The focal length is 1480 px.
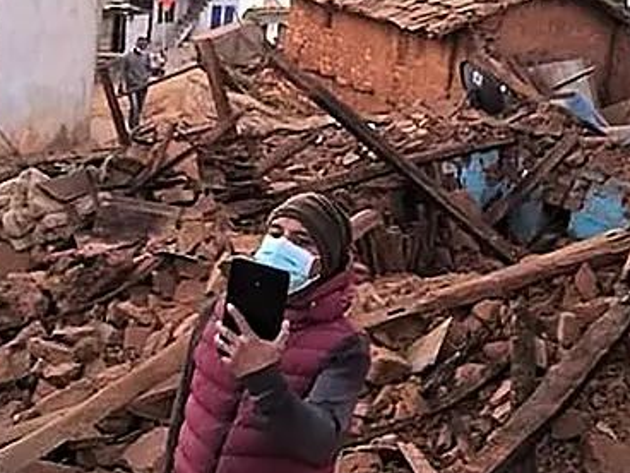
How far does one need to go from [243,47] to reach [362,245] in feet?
27.8

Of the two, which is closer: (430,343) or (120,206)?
(430,343)

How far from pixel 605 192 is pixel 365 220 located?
92.2 inches

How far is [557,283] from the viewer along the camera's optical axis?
6.80 m

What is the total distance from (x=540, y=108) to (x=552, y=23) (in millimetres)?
8806

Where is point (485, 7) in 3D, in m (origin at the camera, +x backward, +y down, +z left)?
(-19.08, -2.98, -2.22)

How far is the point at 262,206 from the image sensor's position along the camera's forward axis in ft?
31.6

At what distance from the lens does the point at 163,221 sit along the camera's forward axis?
30.4 feet

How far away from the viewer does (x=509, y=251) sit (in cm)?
881

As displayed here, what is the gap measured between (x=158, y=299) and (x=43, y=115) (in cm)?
1242

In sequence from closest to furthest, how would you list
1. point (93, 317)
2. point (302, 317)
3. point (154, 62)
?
point (302, 317)
point (93, 317)
point (154, 62)

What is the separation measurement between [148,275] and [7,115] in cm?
1127

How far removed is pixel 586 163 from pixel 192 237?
308 centimetres

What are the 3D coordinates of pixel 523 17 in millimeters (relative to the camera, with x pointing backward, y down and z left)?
(-19836, -2959, -2818)

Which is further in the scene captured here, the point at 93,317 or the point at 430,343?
the point at 93,317

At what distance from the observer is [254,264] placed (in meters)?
3.39

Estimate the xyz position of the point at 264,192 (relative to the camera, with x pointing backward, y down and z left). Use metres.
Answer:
(-9.84, -0.29, 0.34)

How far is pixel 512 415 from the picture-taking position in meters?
5.67

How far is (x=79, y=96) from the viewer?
20923 millimetres

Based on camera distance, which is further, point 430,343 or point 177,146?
point 177,146

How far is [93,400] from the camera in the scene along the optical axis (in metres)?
6.46

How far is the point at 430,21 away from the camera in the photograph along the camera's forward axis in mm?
19223

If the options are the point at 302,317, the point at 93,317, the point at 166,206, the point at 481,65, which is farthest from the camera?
the point at 481,65
